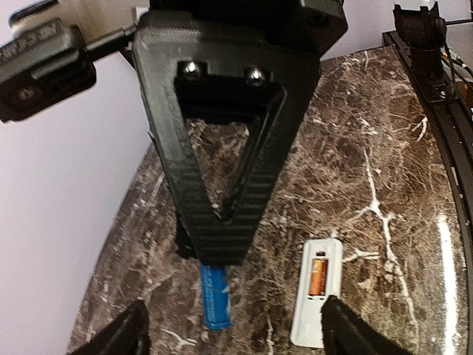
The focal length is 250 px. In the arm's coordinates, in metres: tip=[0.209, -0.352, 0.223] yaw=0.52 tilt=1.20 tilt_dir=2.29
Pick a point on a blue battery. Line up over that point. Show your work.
Blue battery: at (216, 288)
Going straight down, the gripper lands at: (236, 312)
Gap right in the image ≈ 0.002 m
Gap up in the image ≈ 0.004 m
Image right, in the arm's axes = (cos(yaw), sin(yaw)) = (cos(0.52), sin(0.52)) = (0.868, 0.497)
Image up, in the arm's axes = (-sin(yaw), cos(yaw)) = (-0.497, 0.868)
Move = gap right × image right + gap up × image up = 0.002 × (0.868, 0.497) + 0.004 × (-0.497, 0.868) = (0.000, 0.004) m
Goal = tip + move = (0.209, -0.352) + (0.000, 0.004) = (0.209, -0.348) m
Length of the move = √(0.000² + 0.004²) = 0.004 m
Already lined up (within 0.02 m)? 0.004 < 0.02, so yes
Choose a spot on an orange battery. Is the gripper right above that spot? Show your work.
Orange battery: at (319, 264)
Going straight down, the gripper lands at: (236, 312)
Gap right in the image ≈ 0.009 m
Gap up in the image ≈ 0.087 m
Image right, in the arm's axes = (cos(yaw), sin(yaw)) = (cos(0.52), sin(0.52)) = (0.868, 0.497)
Image up, in the arm's axes = (-sin(yaw), cos(yaw)) = (-0.497, 0.868)
Move = gap right × image right + gap up × image up = 0.009 × (0.868, 0.497) + 0.087 × (-0.497, 0.868) = (-0.035, 0.080) m
Goal = tip + move = (0.209, -0.352) + (-0.035, 0.080) = (0.174, -0.272) m
Length of the move = √((-0.035)² + 0.080²) = 0.087 m
Lined up (within 0.02 m)? 0.087 ≥ 0.02, so no
